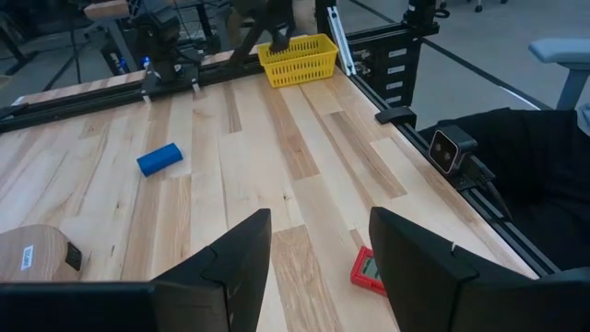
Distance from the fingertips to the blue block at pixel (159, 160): forty-one centimetres.
